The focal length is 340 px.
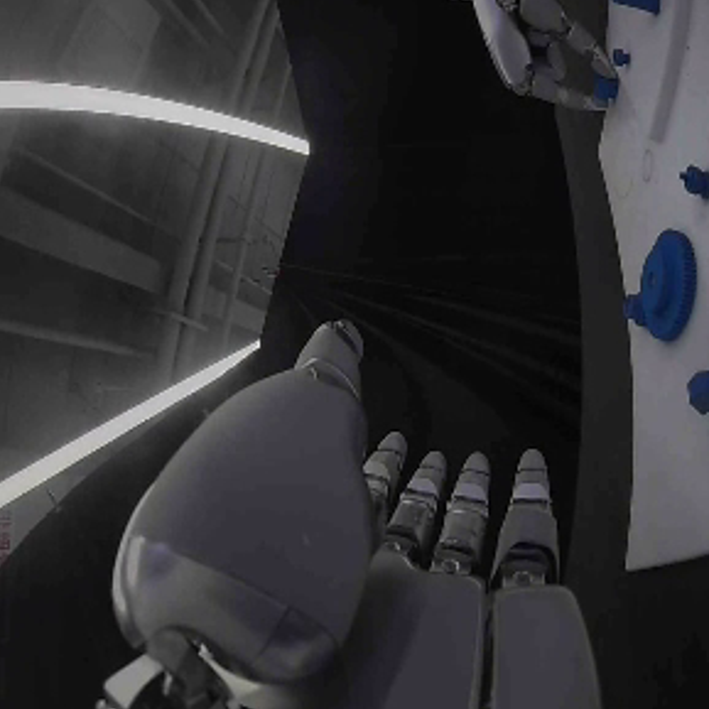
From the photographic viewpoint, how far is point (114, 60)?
4.611 ft

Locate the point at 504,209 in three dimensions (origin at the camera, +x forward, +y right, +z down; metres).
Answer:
(1.110, 0.541, -0.405)

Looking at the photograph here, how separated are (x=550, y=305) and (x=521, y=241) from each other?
21.1 centimetres

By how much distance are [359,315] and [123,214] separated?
167.8 centimetres

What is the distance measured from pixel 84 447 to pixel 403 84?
1.737 m

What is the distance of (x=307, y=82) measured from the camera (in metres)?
1.313

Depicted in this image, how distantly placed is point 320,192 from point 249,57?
139.7 cm

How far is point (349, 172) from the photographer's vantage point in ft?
4.780

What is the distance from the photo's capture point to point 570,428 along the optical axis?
0.756 metres

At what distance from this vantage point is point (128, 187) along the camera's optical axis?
1.714 m

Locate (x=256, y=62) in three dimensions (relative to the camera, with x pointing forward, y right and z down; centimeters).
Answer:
(207.5, -68.2, -174.7)

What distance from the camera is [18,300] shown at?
121.3 cm

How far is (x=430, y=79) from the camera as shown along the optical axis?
3.612 feet

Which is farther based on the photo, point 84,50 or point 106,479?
point 84,50

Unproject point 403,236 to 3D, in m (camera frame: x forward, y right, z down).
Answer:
(1.239, 0.188, -0.352)

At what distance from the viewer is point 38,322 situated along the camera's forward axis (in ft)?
4.374

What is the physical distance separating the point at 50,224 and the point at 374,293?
1.641 metres

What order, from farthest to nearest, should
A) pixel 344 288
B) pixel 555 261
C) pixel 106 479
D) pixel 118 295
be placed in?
1. pixel 118 295
2. pixel 344 288
3. pixel 555 261
4. pixel 106 479

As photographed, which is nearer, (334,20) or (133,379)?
(334,20)

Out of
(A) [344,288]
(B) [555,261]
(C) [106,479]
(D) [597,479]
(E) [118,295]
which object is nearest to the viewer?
(D) [597,479]

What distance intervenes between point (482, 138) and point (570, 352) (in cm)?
74.7

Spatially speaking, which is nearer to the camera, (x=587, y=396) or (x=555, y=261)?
(x=587, y=396)

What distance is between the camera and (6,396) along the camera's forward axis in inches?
48.30
